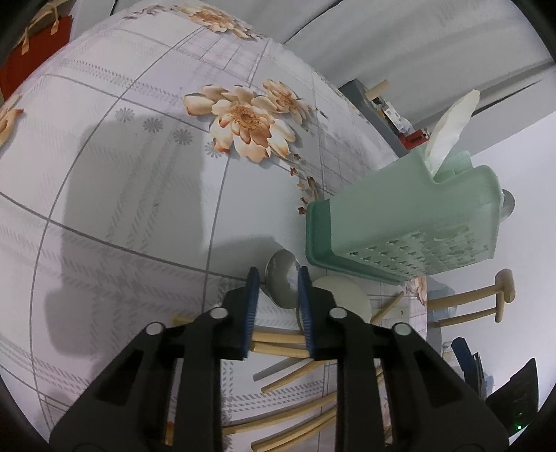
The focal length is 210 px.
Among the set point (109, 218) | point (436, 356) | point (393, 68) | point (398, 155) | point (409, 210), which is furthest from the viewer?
point (398, 155)

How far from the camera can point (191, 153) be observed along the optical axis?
129 millimetres

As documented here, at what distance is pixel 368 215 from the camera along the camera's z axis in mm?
132

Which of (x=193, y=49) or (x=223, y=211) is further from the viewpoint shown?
(x=193, y=49)

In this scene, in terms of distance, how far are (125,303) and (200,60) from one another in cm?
22.1

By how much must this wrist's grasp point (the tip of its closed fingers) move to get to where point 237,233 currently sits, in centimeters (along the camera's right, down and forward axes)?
(-2.6, -2.7, 0.2)

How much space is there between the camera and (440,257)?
15.2 centimetres

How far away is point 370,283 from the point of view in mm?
211

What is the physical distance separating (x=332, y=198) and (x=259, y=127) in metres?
0.09

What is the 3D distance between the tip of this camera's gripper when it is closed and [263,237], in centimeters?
3.0

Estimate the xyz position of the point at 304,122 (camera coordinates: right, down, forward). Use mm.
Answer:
(29, -116, 232)

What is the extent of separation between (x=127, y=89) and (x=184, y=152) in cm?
7.7

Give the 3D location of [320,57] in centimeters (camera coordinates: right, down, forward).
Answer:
(20.8, -82.7, 83.1)

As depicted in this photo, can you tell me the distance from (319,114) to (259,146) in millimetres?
147

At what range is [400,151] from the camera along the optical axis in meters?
1.07

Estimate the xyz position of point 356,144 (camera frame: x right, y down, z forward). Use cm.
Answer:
(12.3, -12.3, 31.3)

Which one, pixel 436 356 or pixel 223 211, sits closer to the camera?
pixel 436 356

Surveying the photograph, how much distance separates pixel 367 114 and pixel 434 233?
97.4cm

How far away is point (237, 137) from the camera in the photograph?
160mm

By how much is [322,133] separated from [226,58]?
15.3 cm

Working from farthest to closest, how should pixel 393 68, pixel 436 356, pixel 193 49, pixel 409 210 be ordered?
pixel 393 68, pixel 193 49, pixel 409 210, pixel 436 356

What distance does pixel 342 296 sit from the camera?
14.5 cm

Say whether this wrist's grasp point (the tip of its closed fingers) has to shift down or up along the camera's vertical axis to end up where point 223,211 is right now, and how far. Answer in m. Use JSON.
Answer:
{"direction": "up", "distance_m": 0.041}

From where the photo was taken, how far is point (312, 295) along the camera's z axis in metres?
0.09

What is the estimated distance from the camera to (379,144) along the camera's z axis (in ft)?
1.35

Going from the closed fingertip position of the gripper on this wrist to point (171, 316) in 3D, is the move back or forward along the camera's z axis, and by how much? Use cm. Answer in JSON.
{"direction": "back", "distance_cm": 3.9}

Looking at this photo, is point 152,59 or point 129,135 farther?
point 152,59
